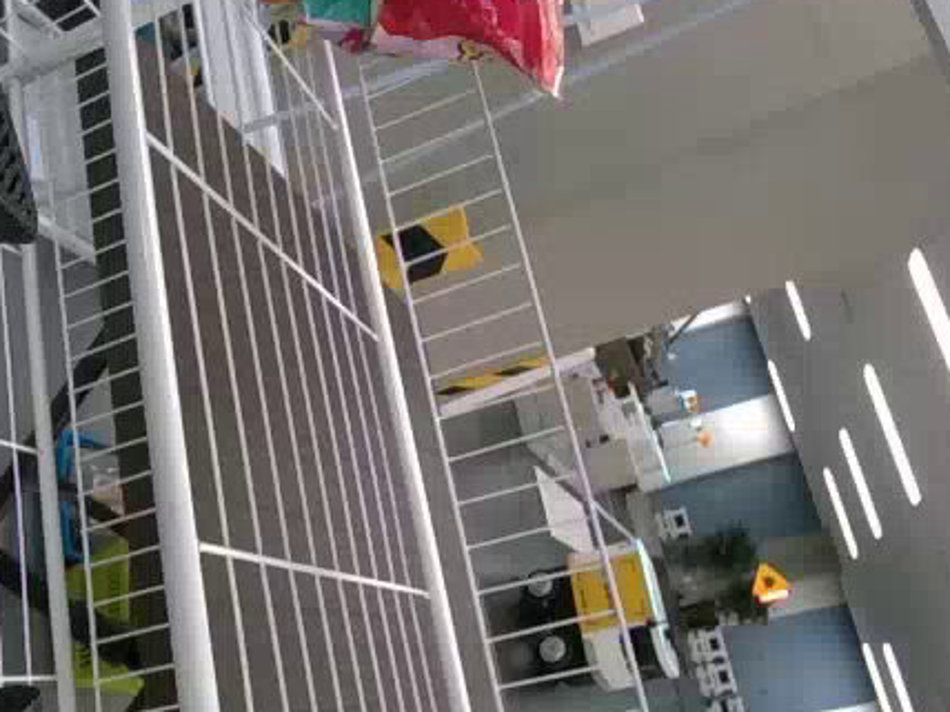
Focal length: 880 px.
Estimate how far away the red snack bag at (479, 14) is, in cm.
53.1
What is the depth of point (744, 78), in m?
1.536
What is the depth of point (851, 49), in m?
1.472
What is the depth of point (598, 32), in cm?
167.5
